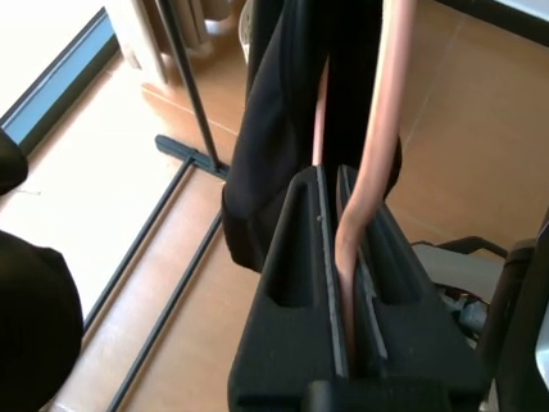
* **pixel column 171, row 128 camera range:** 125.9 cm
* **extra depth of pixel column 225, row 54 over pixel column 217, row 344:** 32.5 cm
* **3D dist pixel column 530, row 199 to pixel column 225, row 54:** 103.3 cm
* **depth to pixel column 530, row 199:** 114.3 cm
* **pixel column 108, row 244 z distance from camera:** 113.9 cm
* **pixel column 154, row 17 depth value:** 113.2 cm
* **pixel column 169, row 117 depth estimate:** 127.5 cm
